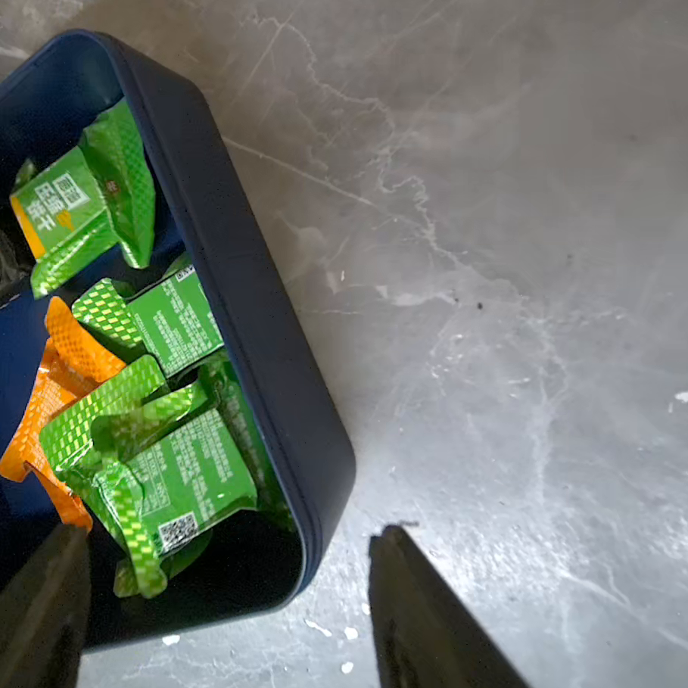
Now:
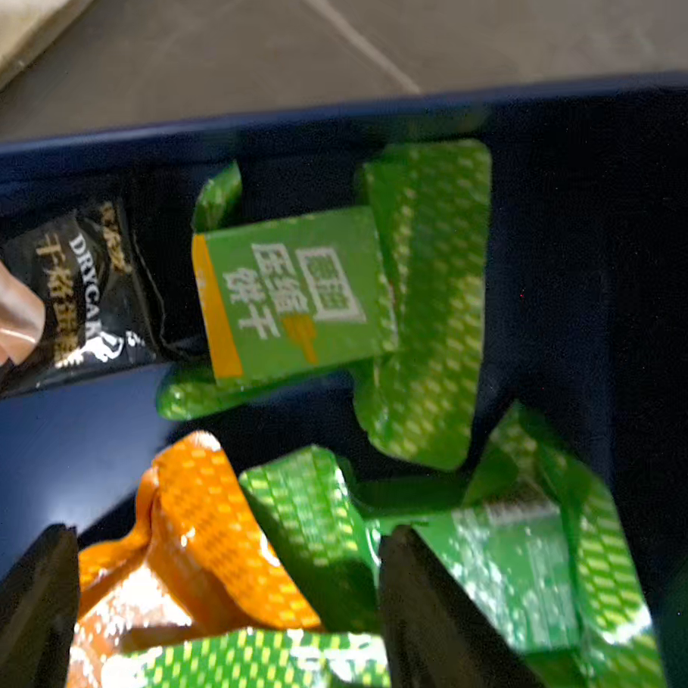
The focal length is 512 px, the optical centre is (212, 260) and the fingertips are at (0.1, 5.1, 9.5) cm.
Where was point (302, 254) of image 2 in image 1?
[55, 182]
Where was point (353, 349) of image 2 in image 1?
[89, 216]
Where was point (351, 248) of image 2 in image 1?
[75, 170]
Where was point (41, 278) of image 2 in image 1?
out of view
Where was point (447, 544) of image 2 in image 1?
[163, 296]
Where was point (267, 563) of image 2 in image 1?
[98, 350]
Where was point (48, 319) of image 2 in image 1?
out of view
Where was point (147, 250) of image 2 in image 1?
[0, 220]
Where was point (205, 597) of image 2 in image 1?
[82, 384]
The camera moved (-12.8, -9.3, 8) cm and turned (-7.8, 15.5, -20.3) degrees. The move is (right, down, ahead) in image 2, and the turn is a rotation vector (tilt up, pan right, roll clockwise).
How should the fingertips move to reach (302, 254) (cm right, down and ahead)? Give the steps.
In image 1: (55, 182)
Lens distortion: small
Corrected for the turn = (55, 182) rotated by (7.8, -15.5, 20.3) degrees = (-63, 9)
Shift in x = -63 - 302 = -365 px
Pixels from centre = -63 - 212 = -275 px
Depth = (focal length * move right - pixels from centre * move ahead) / shift = (512 * (-12.8) - (-275) * 8) / (-365) = (-6553.6 - (-2200)) / (-365) = -4353.6 / (-365) = 11.9 cm
Right of the camera = (x - centre x) * depth / focal length = (302 - 212) * 11.9 / 512 = 2.1 cm
Down from the camera = (y - centre y) * depth / focal length = (254 - 260) * 11.9 / 512 = -0.1 cm
Offset = (right, down, depth) - fingertips = (2.1, -0.1, 11.9) - (0.1, 5.1, 9.5) = (2.0, -5.2, 2.4) cm
Is that point where the fingertips would close? no
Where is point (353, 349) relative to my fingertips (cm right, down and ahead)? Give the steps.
In image 1: (89, 216)
Lens distortion: small
Corrected for the turn = (89, 216) rotated by (7.8, -15.5, 20.3) degrees = (-34, 64)
Shift in x = -34 - 353 = -387 px
Pixels from centre = -34 - 212 = -246 px
Depth = (focal length * move right - pixels from centre * move ahead) / shift = (512 * (-12.8) - (-246) * 8) / (-387) = (-6553.6 - (-1968)) / (-387) = -4585.6 / (-387) = 11.8 cm
Right of the camera: about 3.2 cm
Down from the camera: about 1.9 cm
Offset = (right, down, depth) - fingertips = (3.2, 1.9, 11.8) - (0.1, 5.1, 9.5) = (3.1, -3.2, 2.3) cm
Is that point where the fingertips would close? no
